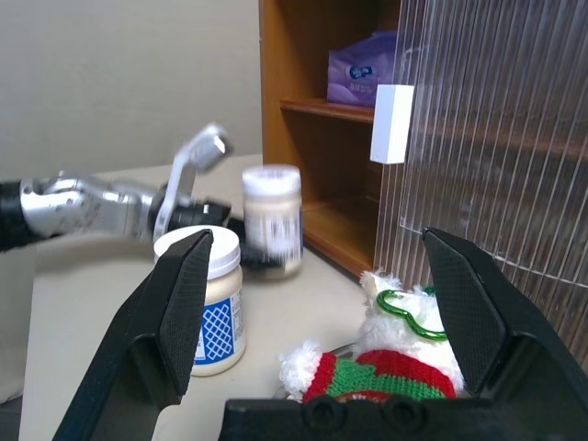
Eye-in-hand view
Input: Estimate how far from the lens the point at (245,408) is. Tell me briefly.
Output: Looks like 0.060 metres.
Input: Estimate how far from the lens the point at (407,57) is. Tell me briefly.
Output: Looks like 0.262 metres.
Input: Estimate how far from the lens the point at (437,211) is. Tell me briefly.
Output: Looks like 0.269 metres.
